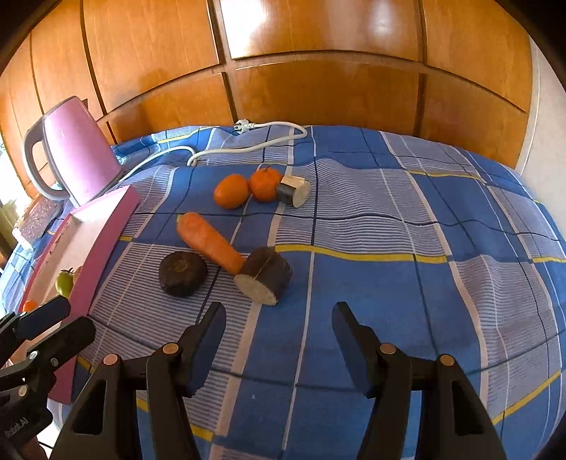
Can the hand, opened 90 mm, get around the orange fruit seen at [232, 190]?
Yes
Estimate the distance from the camera to the carrot seen at [199, 235]. Answer in millimeters. A rough figure will do. Digits only.
179
From the camera, how far is the dark round beet seen at [183, 270]? Answer in millimeters. A rough figure will do. Digits only.
159
Could you estimate how far the orange fruit seen at [232, 190] is from the camera? Answer in millimeters. A rough figure will do. Digits only.
221
